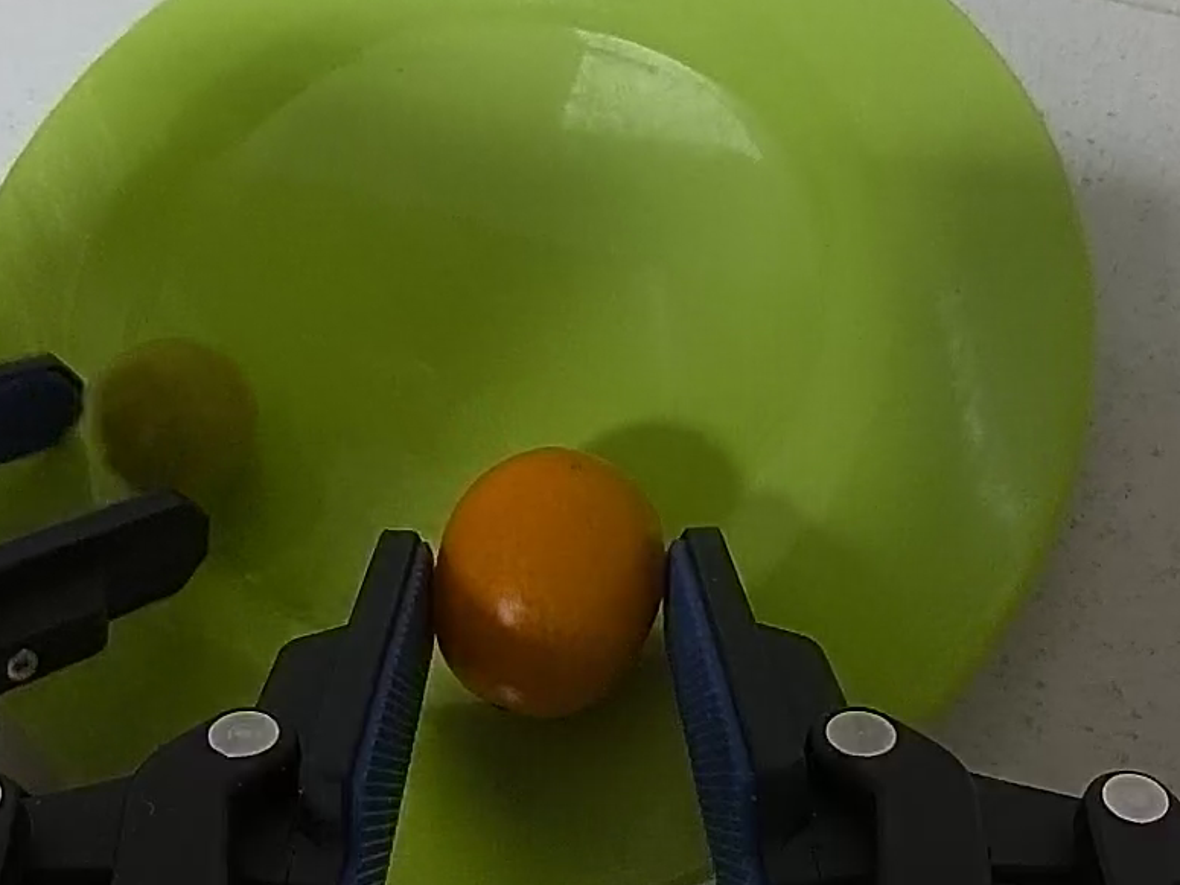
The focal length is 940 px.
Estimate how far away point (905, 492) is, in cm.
12.5
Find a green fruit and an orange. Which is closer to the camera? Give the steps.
Green fruit: at (174, 408), depth ~ 14.9 cm
Orange: at (547, 579), depth ~ 10.4 cm
Compare the depths: 10.4 < 14.9
Closer: orange
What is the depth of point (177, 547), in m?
0.13
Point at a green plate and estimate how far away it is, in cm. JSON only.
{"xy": [640, 168], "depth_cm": 17.3}
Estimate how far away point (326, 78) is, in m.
0.20
